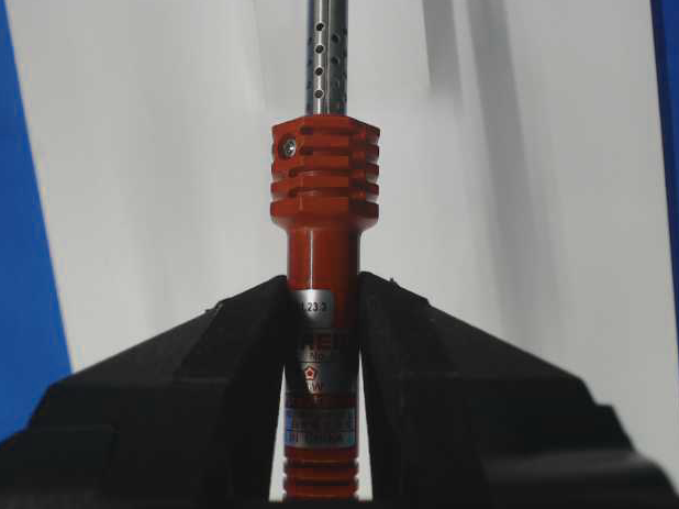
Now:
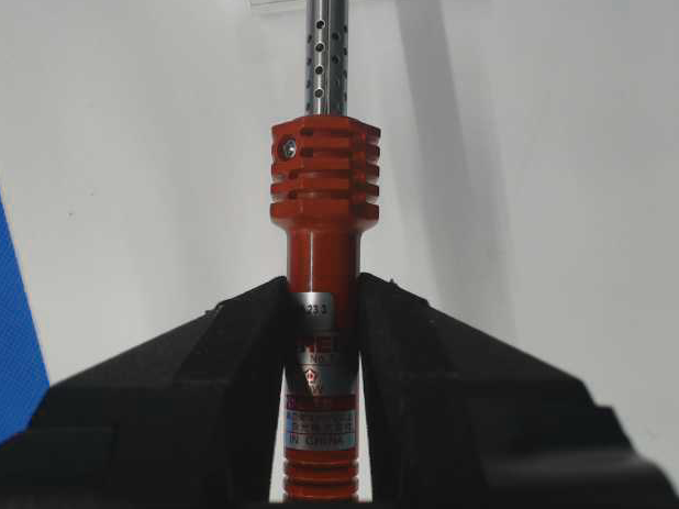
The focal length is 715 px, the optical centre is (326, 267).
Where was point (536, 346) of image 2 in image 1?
hidden
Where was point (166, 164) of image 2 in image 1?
[192, 237]
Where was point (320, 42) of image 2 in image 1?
moved
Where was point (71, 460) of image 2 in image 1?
on the gripper
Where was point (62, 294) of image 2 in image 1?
[95, 344]
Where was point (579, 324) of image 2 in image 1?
hidden
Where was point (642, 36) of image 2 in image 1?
[593, 147]
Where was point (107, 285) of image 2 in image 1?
[134, 338]
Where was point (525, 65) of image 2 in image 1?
[496, 167]
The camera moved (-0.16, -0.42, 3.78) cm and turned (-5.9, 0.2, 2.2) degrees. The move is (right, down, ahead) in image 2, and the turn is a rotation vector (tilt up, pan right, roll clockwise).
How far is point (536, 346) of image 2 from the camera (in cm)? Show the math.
In image 1: hidden, so can't triangulate
Estimated depth ≈ 23.1 cm
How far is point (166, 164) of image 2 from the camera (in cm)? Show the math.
In image 1: (192, 237)
Lens distortion: small
With the camera's turn undone = (192, 237) rotated by (5.9, -0.2, -2.2) degrees = (186, 168)
Parallax in x = 186 - 166 = 20 px
Pixels from centre = 186 - 326 = -140 px
Depth = (focal length × move right - pixels from centre × move ahead) / parallax = (715 × (-0.16) - (-140) × 3.78) / 20 = (-114.4 - (-529.2)) / 20 = 414.8 / 20 = 20.7 cm
